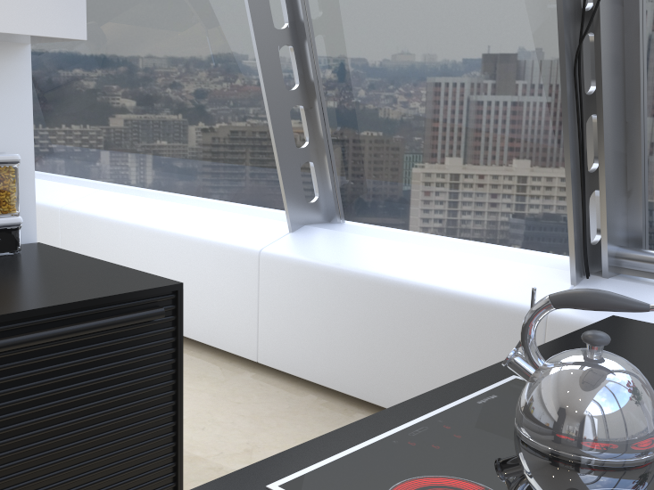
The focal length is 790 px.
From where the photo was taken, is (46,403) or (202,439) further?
(202,439)

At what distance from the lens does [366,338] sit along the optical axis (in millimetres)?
3485

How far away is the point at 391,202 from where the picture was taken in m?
3.92

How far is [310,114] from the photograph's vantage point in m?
4.01

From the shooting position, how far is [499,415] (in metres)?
1.29

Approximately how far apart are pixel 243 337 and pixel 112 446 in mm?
1971

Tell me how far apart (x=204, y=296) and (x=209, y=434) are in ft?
3.68

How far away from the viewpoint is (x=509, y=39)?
10.3 feet

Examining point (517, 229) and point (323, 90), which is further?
point (323, 90)

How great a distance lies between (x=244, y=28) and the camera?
4136 mm

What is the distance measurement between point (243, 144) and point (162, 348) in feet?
8.20

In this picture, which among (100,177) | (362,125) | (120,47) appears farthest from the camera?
(100,177)

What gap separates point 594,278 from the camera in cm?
304

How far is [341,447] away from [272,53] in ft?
9.46

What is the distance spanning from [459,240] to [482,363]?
0.79 meters

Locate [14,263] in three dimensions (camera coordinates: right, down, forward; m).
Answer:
(-0.93, 0.05, 2.35)

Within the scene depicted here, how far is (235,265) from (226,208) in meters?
0.72

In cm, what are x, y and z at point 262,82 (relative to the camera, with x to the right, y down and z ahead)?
(-30, -77, 375)

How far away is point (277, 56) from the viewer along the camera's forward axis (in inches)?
149

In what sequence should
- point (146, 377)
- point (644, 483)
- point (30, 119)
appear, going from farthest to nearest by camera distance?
point (30, 119) → point (146, 377) → point (644, 483)

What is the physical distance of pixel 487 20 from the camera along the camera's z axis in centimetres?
318

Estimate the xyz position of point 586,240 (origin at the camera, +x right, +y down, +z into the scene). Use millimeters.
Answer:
(976, -15, 2990)
